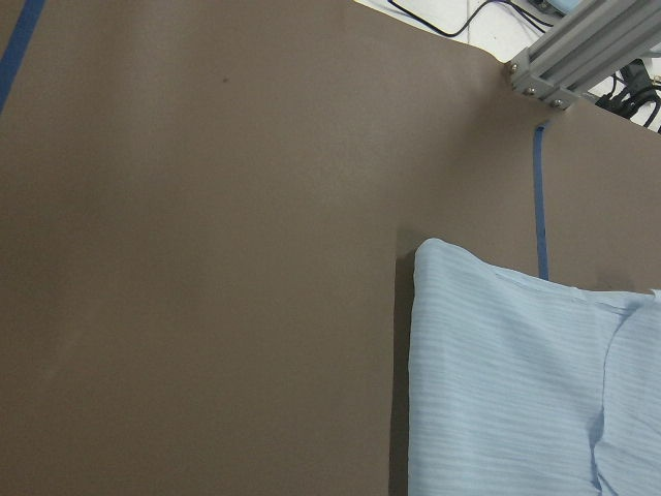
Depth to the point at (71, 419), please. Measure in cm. 23.9
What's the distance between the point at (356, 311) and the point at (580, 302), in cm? 19.8
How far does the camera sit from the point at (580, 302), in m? 0.389
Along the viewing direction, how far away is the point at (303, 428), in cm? 28.2
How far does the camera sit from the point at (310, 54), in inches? 14.3
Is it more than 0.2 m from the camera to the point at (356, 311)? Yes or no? yes
